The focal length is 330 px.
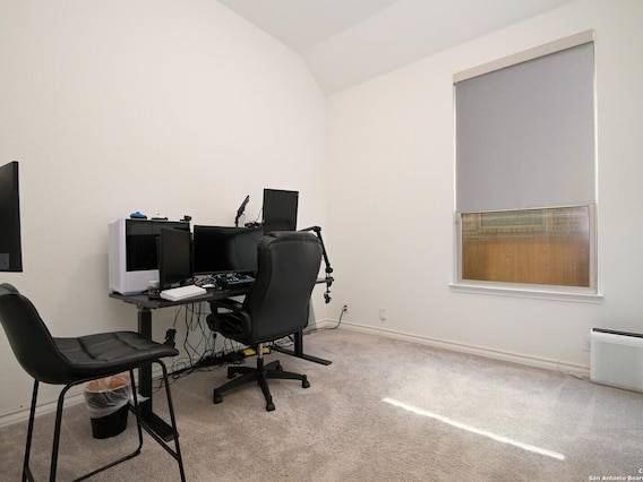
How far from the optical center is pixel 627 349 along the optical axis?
237cm

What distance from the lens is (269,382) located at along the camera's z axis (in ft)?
8.58

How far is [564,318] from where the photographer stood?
9.16 ft

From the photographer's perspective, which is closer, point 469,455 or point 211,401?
point 469,455

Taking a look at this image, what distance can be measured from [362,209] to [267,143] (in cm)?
140

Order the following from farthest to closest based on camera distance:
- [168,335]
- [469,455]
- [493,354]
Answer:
[493,354], [168,335], [469,455]

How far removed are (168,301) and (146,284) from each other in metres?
0.54

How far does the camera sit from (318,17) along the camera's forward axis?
3515 millimetres

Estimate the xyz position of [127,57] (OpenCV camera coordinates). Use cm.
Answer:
(-156, -147, 268)

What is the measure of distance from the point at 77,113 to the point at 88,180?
479mm

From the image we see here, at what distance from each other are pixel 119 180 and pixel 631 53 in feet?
13.3

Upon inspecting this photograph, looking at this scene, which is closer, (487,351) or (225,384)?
(225,384)

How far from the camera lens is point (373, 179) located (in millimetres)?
4072

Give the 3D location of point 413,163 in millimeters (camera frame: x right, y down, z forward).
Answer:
(1038, -871, 3714)

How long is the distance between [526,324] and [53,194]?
12.8 feet

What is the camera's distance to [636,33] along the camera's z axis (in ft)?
8.15

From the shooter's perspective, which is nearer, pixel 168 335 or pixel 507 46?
pixel 168 335

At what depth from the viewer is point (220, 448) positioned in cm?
180

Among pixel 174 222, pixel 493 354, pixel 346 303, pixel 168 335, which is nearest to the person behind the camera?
pixel 168 335

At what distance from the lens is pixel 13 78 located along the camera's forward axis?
2.15m

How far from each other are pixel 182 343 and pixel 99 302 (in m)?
0.78

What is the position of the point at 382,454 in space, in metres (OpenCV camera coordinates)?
(0.32, 1.12, 1.73)

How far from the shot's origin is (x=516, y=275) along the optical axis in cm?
315
